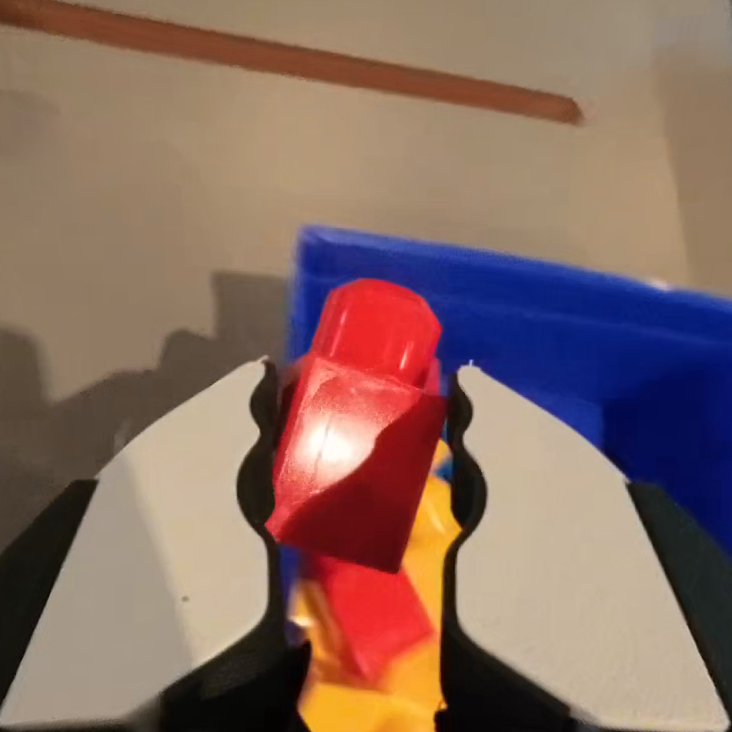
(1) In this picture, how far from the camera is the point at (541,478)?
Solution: Somewhere near 9.2 centimeters.
